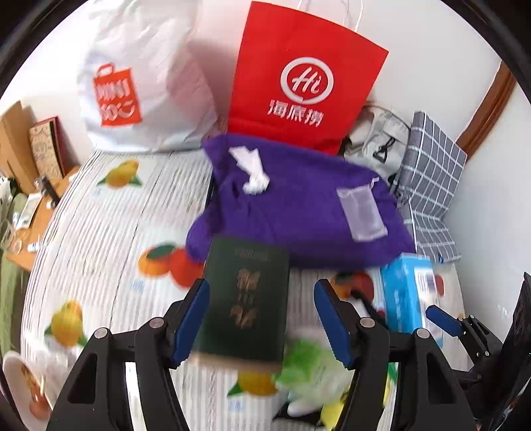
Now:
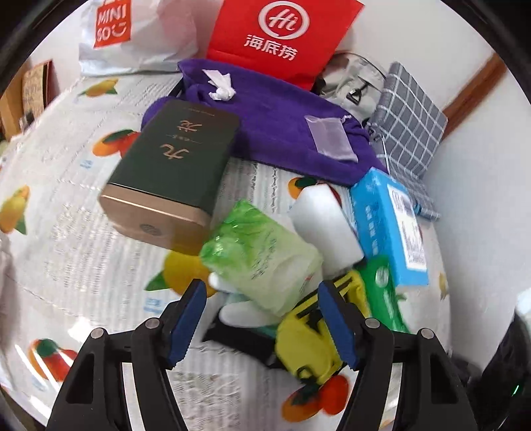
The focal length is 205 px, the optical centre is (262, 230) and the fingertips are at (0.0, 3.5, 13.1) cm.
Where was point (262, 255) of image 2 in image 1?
[317, 375]
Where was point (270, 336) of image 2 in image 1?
[318, 412]
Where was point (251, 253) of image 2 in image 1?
[309, 375]
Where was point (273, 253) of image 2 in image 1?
[324, 373]
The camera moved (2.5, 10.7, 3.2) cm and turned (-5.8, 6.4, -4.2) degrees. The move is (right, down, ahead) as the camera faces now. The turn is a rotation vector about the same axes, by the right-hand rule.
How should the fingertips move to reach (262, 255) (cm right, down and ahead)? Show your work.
In image 1: (317, 375)
Lens distortion: too large to triangulate
Depth by eye ~ 13.9 cm
Right of the camera = (x - centre x) * depth / focal length = (262 - 262) * 13.9 / 205 = 0.0 cm
Down from the camera = (y - centre y) * depth / focal length = (255 - 230) * 13.9 / 205 = 1.7 cm
From the fingertips = (right, down, depth) - fingertips = (0.0, 1.7, 13.9) - (0.0, 3.5, 13.1) = (0.0, -1.8, 0.8) cm
Between the fingers? maybe
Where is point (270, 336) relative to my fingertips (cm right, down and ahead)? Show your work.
In image 1: (318, 412)
Lens distortion: too large to triangulate
Depth by eye ~ 15.0 cm
Right of the camera ~ 0.7 cm
Down from the camera ~ 8.6 cm
From the fingertips = (right, down, depth) - fingertips = (0.7, 8.6, 15.0) - (0.0, 3.5, 13.1) = (0.7, 5.1, 1.9) cm
Between the fingers? no
